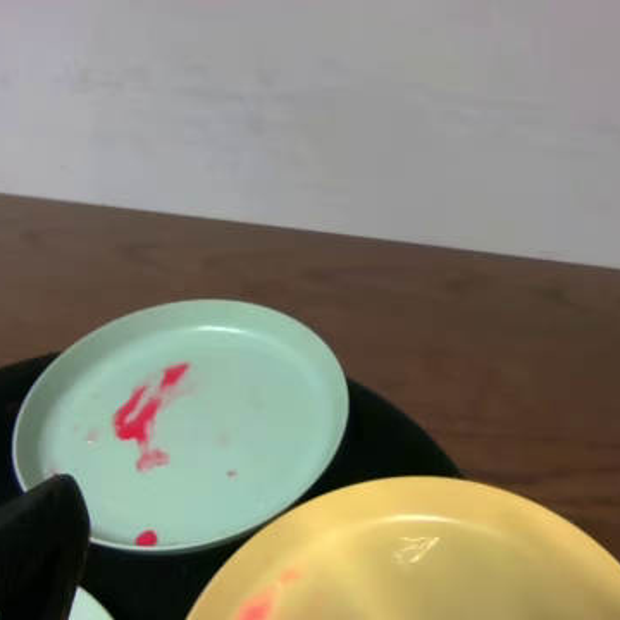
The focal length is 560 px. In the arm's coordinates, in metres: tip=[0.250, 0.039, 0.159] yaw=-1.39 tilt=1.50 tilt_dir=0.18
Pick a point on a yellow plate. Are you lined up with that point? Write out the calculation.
Yellow plate: at (409, 548)
Going straight down, the gripper lands: below the picture
Gap right in the picture ≈ 0.036 m
Gap up in the picture ≈ 0.110 m
Picture right, in the arm's axes = (cos(yaw), sin(yaw)) = (cos(-1.39), sin(-1.39)) = (0.180, -0.984)
Picture up, in the arm's axes = (-sin(yaw), cos(yaw)) = (0.984, 0.180)
Move = gap right × picture right + gap up × picture up = 0.036 × (0.180, -0.984) + 0.110 × (0.984, 0.180) = (0.115, -0.016) m
Goal = tip + move = (0.250, 0.039) + (0.115, -0.016) = (0.365, 0.023) m
Length of the move = √(0.115² + (-0.016)²) = 0.116 m
Lined up (within 0.02 m)? 0.116 ≥ 0.02, so no
